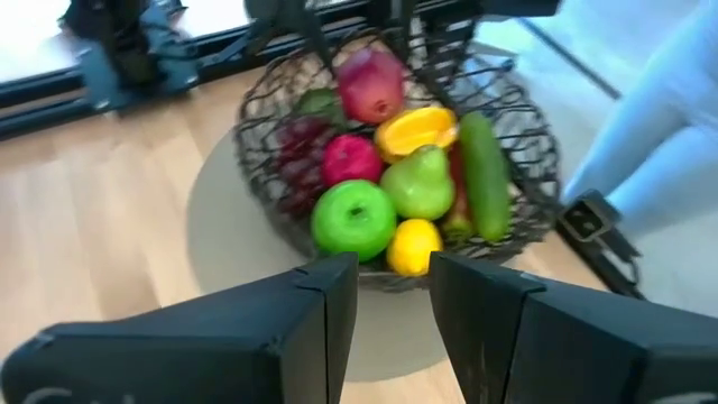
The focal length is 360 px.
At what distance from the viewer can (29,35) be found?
1.644 feet

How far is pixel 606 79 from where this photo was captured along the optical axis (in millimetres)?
1805

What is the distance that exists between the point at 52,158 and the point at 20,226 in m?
0.091

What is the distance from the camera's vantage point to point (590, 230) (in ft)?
1.363

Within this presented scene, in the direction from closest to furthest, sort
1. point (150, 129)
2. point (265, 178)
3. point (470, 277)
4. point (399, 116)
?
point (470, 277), point (265, 178), point (399, 116), point (150, 129)

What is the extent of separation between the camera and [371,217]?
328 millimetres

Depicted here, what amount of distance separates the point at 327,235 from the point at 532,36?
2.169 m

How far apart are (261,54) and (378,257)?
1.127ft

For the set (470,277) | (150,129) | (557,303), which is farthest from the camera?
(150,129)

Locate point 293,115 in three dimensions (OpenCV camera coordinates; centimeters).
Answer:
(-7.1, -9.4, 37.7)

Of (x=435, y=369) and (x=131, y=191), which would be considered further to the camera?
(x=131, y=191)

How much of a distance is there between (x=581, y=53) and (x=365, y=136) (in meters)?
2.033

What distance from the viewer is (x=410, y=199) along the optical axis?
35.5 centimetres

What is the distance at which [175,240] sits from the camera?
38.2cm

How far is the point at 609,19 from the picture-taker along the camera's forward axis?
211.8cm

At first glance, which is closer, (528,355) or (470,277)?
(528,355)

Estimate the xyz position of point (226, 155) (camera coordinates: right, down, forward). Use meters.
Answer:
(-0.166, -0.061, 0.442)

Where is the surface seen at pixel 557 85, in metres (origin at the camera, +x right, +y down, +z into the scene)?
(0.971, -0.596, 1.794)

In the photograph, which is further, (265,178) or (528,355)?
(265,178)

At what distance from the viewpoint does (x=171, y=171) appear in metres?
0.428

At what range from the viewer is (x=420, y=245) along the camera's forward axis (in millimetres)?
336

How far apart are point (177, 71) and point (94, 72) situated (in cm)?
10.1

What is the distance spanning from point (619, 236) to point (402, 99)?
0.935 feet
